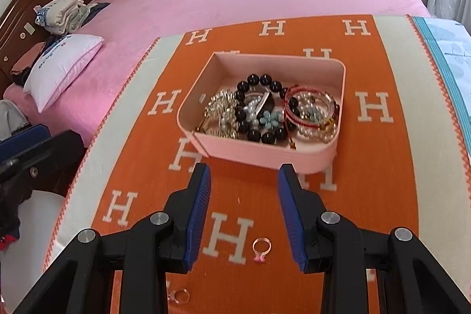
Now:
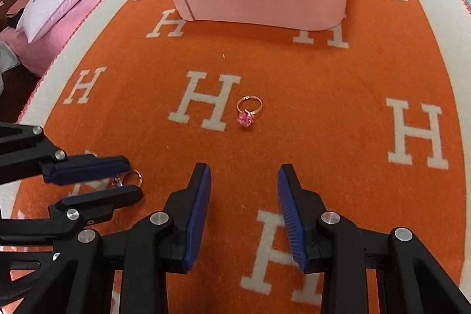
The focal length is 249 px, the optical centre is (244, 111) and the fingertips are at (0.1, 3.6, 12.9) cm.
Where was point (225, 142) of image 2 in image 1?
[246, 273]
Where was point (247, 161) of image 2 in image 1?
[262, 285]
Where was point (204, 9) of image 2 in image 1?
[217, 150]
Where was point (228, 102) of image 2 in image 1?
[246, 242]
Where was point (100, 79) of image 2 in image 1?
[134, 205]
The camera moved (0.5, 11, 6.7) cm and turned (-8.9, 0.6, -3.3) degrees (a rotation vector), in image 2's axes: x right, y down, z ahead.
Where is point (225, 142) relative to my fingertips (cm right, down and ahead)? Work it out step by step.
Match in image 1: (246, 273)
Lens distortion: too large to triangulate
Depth ≈ 17.6 cm
Right of the camera = (x − centre x) × depth ÷ focal length = (225 − 244) × 17.6 ÷ 249 = -1.3 cm
Down from the camera = (y − centre y) × depth ÷ focal length = (142 − 111) × 17.6 ÷ 249 = 2.2 cm
From the fingertips = (right, down, depth) − fingertips = (-1.3, 2.2, 17.6) − (0.1, 3.6, 12.9) = (-1.4, -1.4, 4.7) cm
If I closed now, would that point be between the fingertips? no
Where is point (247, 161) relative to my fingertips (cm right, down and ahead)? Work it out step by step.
Match in image 1: (262, 285)
Lens distortion: too large to triangulate
Depth ≈ 16.5 cm
Right of the camera = (x − centre x) × depth ÷ focal length = (247 − 244) × 16.5 ÷ 249 = 0.2 cm
Down from the camera = (y − centre y) × depth ÷ focal length = (161 − 111) × 16.5 ÷ 249 = 3.3 cm
From the fingertips = (right, down, depth) − fingertips = (0.2, 3.3, 16.5) − (0.1, 3.6, 12.9) = (0.1, -0.3, 3.6) cm
If I closed now, would that point be between the fingertips? no
